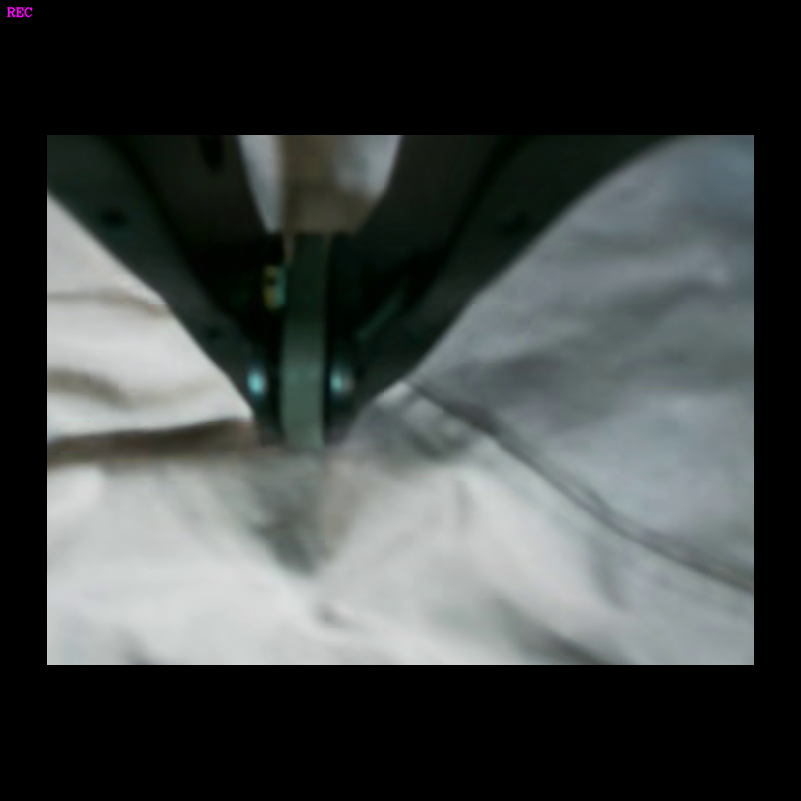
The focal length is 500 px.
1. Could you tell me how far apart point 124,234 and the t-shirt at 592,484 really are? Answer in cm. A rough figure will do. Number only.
11
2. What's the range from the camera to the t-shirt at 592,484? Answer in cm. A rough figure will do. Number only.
13
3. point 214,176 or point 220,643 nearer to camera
point 214,176
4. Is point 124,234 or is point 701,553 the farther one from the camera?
point 701,553
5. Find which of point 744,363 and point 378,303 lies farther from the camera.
point 744,363
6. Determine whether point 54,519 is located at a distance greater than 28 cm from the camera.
No
